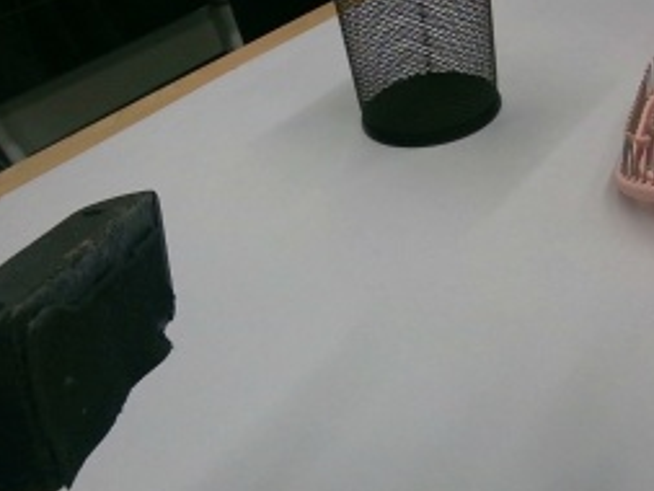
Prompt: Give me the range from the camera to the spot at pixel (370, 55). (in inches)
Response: 11.3

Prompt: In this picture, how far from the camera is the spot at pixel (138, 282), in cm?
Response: 8.7

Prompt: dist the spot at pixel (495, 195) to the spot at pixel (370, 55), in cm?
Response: 9.8

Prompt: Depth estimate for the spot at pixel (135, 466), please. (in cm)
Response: 18.9

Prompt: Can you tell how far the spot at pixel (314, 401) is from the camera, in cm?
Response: 19.0

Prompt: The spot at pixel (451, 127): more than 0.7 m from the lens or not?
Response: no

